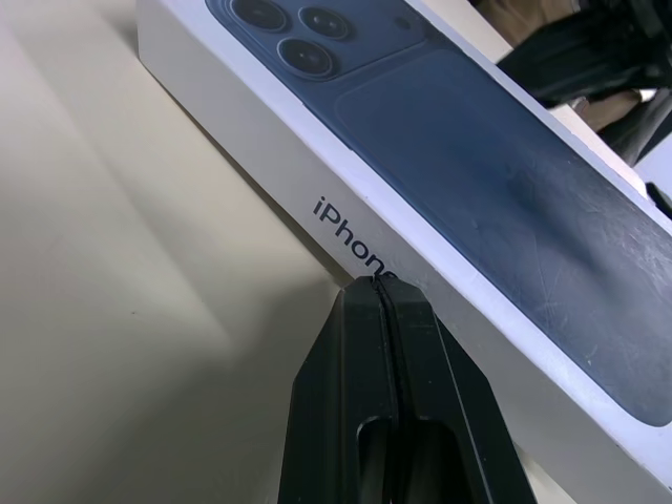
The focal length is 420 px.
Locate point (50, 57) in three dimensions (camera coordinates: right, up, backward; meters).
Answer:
(-0.078, 0.053, -0.109)

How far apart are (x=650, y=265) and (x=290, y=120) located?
115 millimetres

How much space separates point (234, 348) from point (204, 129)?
0.229 feet

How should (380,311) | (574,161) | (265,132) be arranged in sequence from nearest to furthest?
(380,311) < (265,132) < (574,161)

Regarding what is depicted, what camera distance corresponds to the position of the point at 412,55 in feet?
0.446

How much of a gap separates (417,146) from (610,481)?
88 millimetres

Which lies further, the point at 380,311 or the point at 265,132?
the point at 265,132

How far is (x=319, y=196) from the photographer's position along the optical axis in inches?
3.90

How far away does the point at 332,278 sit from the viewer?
0.390 feet

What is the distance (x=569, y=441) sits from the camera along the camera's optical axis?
87mm

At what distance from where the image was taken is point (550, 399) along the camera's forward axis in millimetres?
86

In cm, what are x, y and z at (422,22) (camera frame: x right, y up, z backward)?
(3.1, 8.6, -15.2)

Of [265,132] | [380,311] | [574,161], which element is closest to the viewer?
[380,311]

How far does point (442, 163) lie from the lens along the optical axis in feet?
0.361

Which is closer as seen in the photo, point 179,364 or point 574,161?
point 179,364

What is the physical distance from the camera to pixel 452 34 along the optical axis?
157 millimetres

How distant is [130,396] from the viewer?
0.077 m

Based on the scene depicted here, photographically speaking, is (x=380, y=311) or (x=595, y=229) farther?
(x=595, y=229)

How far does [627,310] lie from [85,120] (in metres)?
0.149

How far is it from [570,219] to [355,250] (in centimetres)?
6.7

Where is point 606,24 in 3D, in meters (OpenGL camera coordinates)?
(0.108, 0.093, -0.166)

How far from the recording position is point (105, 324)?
3.22 inches
